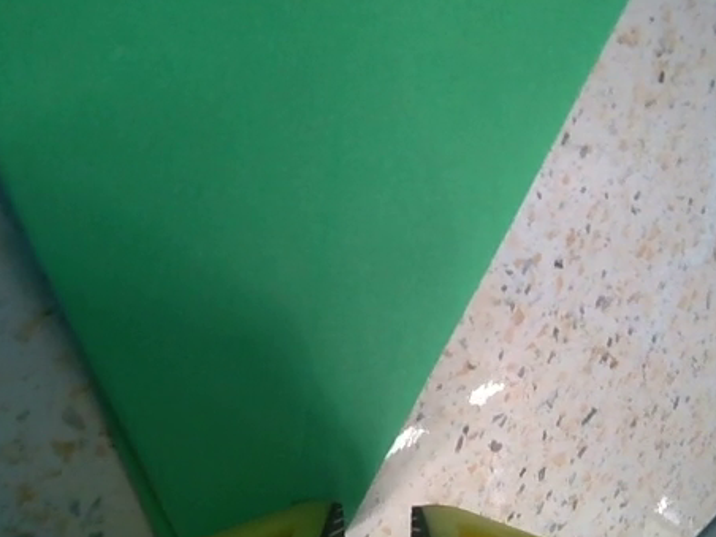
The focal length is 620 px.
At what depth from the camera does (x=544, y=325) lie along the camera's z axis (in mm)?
114

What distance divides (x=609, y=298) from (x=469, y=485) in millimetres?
49

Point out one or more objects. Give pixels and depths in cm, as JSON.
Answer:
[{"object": "paper", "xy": [287, 197], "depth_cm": 7.2}]

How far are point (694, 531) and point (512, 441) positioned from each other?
15.2cm

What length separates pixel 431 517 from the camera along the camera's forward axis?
81mm

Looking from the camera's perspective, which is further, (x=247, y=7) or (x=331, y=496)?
(x=331, y=496)

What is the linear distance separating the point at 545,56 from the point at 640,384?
92mm

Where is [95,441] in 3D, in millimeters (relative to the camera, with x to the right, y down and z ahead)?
(-28, 18, 65)

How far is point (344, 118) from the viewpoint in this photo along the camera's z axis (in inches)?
2.91

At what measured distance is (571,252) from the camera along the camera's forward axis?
0.11m

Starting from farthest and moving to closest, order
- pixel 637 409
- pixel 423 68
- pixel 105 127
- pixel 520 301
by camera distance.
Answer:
pixel 637 409 > pixel 520 301 > pixel 423 68 > pixel 105 127

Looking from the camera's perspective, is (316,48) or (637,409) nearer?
(316,48)

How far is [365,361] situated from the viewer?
0.284 ft

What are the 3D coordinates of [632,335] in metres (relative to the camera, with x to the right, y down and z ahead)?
(0.063, 0.015, 0.139)

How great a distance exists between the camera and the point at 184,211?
0.211 feet

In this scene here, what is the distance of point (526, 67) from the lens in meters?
0.09

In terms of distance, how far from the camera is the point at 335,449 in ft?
0.29

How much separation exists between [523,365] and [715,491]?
6.34 inches
